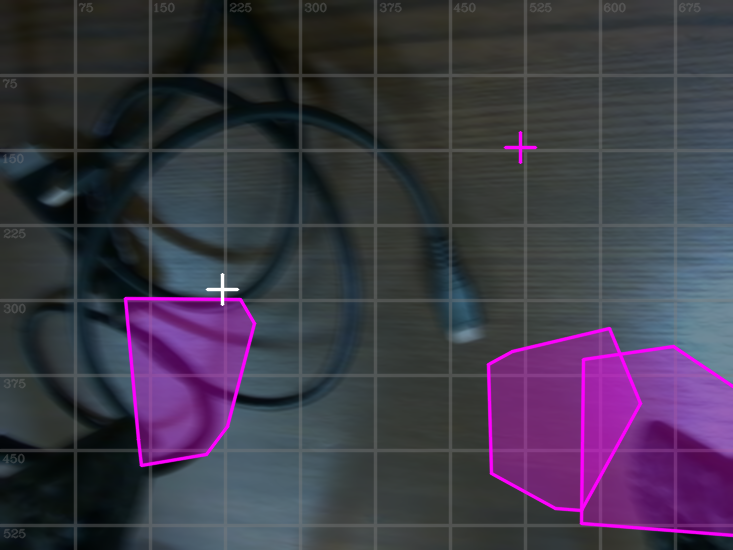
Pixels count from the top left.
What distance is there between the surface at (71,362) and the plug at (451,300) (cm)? About 22.4 cm
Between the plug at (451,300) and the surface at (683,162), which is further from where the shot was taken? The plug at (451,300)
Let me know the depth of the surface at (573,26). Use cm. About 13.8 cm
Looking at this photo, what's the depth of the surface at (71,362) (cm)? About 28.3 cm
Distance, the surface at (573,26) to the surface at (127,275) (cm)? About 20.0 cm
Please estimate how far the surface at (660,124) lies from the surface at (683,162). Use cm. About 1.5 cm
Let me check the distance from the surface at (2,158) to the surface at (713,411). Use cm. About 29.9 cm
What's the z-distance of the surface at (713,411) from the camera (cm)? About 18.7 cm
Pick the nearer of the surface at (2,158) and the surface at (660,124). The surface at (660,124)
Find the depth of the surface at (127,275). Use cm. About 22.5 cm
